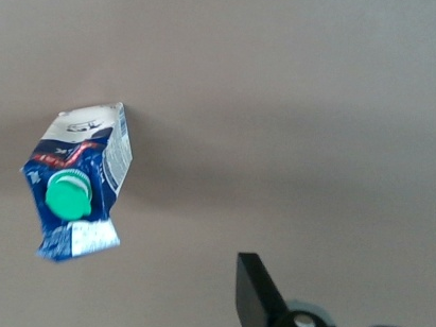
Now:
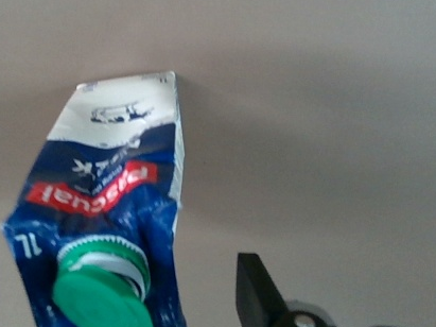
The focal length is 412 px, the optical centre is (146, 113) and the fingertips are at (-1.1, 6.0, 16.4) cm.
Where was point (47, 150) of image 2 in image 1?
[41, 143]
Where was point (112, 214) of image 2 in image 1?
[73, 164]
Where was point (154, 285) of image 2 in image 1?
[94, 197]
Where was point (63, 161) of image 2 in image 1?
[50, 148]
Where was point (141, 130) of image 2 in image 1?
[94, 132]
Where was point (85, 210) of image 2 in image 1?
[61, 165]
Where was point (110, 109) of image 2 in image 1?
[79, 124]
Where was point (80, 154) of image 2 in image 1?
[60, 146]
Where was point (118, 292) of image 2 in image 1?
[75, 191]
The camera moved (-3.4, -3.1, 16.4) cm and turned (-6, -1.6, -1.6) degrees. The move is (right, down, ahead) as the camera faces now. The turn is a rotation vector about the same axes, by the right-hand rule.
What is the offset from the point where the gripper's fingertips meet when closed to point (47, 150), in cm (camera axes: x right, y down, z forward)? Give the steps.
Same point in image 1: (41, 143)
Lens distortion: small
With the camera's turn undone = (41, 143) rotated by (6, 1.6, 1.6) degrees = (53, 97)
Shift in y = 97 - 150 = -53 px
Pixels from centre = 97 - 113 = -16 px
Depth = (focal length * move down - pixels from centre * move ahead) / shift = (412 * (-3.1) - (-16) * 16.4) / (-53) = (-1277.2 - (-262.4)) / (-53) = -1014.8 / (-53) = 19.1 cm
Right of the camera = (x - centre x) * depth / focal length = (47 - 146) * 19.1 / 412 = -4.6 cm
Down from the camera = (y - centre y) * depth / focal length = (150 - 113) * 19.1 / 412 = 1.7 cm
Offset = (right, down, depth) - fingertips = (-4.6, 1.7, 19.1) - (-1.1, 6.0, 16.4) = (-3.5, -4.3, 2.7) cm
If I closed now, would that point be between the fingertips? no
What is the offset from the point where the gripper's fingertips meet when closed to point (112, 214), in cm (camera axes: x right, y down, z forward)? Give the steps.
Same point in image 1: (73, 164)
Lens distortion: small
With the camera's turn undone = (73, 164) rotated by (6, 1.6, 1.6) degrees = (85, 119)
Shift in y = 119 - 214 = -95 px
Pixels from centre = 119 - 113 = 6 px
Depth = (focal length * move down - pixels from centre * move ahead) / shift = (412 * (-3.1) - 6 * 16.4) / (-95) = (-1277.2 - 98.4) / (-95) = -1375.6 / (-95) = 14.5 cm
Right of the camera = (x - centre x) * depth / focal length = (112 - 146) * 14.5 / 412 = -1.2 cm
Down from the camera = (y - centre y) * depth / focal length = (214 - 113) * 14.5 / 412 = 3.6 cm
Offset = (right, down, depth) - fingertips = (-1.2, 3.6, 14.5) - (-1.1, 6.0, 16.4) = (-0.1, -2.4, -1.9) cm
If I closed now, would that point be between the fingertips? no
